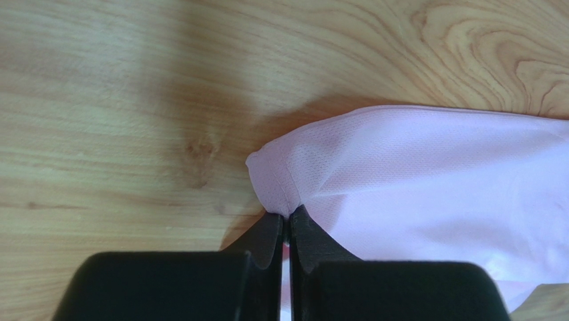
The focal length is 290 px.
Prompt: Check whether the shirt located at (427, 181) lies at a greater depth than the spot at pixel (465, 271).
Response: yep

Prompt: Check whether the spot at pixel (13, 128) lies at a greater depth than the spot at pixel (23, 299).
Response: nope

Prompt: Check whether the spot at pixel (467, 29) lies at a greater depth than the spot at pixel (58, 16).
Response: yep

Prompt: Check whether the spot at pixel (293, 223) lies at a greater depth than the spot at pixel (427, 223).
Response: nope

